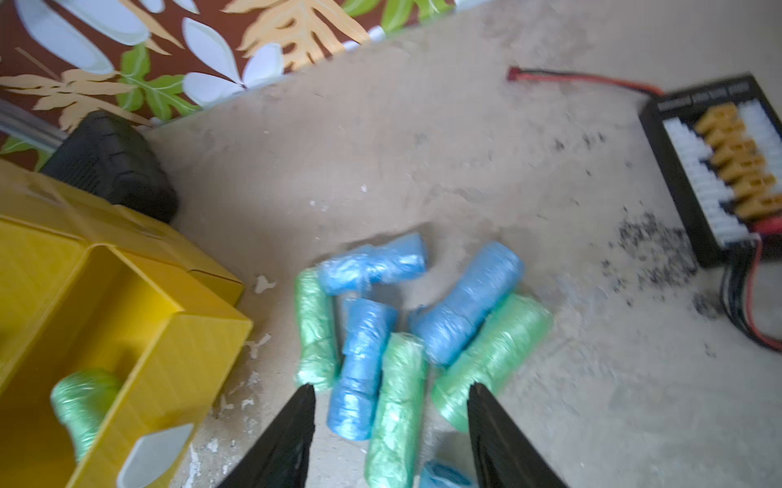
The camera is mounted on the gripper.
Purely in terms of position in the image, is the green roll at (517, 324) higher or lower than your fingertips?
higher
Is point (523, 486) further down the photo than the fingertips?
yes
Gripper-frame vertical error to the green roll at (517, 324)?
5.2 centimeters down
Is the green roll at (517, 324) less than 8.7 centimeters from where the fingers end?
no
